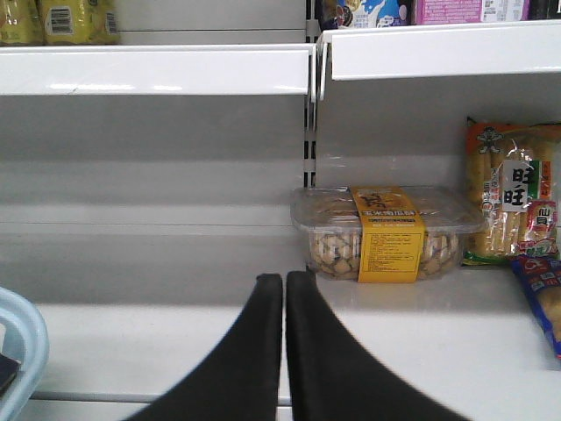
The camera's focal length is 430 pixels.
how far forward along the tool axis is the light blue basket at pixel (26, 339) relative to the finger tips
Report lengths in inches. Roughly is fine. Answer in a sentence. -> The fingertips would draw even with the light blue basket at pixel (26, 339) after a forward move of 7 inches.
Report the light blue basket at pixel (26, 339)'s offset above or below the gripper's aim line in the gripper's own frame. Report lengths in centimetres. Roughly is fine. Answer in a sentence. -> The TCP, moving up or down in the gripper's own frame to center on the light blue basket at pixel (26, 339), needs to go 16 centimetres down.
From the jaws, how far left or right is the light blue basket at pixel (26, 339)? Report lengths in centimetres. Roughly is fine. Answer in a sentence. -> Laterally, the light blue basket at pixel (26, 339) lies away from the gripper tips by 20 centimetres left.
